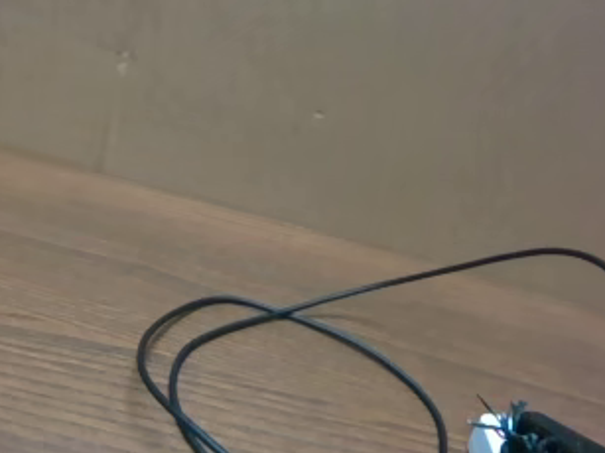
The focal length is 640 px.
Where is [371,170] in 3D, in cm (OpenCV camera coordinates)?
(6.3, -5.4, 62.8)

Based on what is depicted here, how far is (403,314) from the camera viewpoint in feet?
1.794

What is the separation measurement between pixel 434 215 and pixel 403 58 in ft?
0.508

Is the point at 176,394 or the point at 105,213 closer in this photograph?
the point at 176,394

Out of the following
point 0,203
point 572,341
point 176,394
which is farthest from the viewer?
point 572,341

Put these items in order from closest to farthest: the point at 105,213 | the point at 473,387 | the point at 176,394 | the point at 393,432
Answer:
the point at 176,394 → the point at 393,432 → the point at 473,387 → the point at 105,213

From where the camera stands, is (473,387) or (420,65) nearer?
(473,387)

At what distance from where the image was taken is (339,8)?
0.573 meters

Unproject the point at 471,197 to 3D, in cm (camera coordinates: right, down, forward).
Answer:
(15.6, -2.8, 63.8)

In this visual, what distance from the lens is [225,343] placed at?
0.436 metres

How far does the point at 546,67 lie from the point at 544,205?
12.9cm

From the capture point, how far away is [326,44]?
1.916 ft

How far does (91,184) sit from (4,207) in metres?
0.105

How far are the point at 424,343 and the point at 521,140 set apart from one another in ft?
0.731

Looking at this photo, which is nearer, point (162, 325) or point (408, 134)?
point (162, 325)

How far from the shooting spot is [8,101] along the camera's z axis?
0.600 meters

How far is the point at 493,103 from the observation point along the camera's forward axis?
60.6cm

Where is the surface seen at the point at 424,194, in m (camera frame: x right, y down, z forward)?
(0.113, -0.031, 0.636)

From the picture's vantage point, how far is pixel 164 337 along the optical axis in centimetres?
42.2

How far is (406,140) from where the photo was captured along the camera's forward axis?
2.026 ft

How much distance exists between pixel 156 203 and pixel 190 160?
5.7 centimetres

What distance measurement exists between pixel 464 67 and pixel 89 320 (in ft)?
1.288

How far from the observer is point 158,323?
1.404 ft
